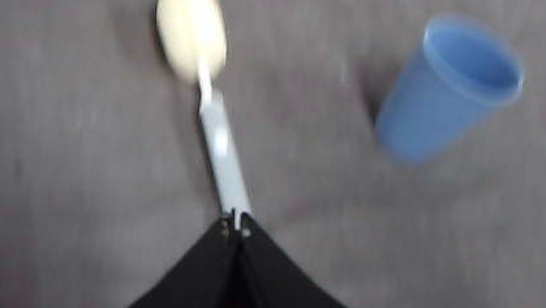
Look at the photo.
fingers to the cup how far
35.1 cm.

